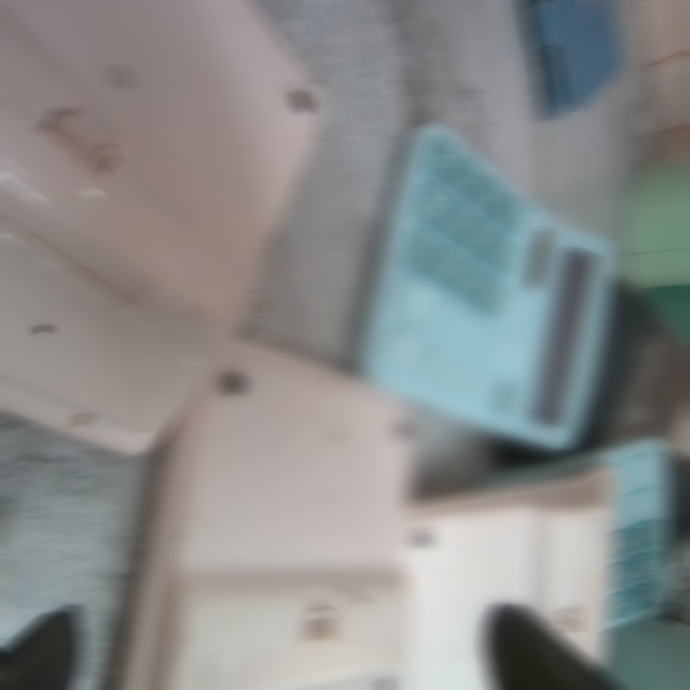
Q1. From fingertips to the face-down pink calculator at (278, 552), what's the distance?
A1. The gap is 5.8 centimeters.

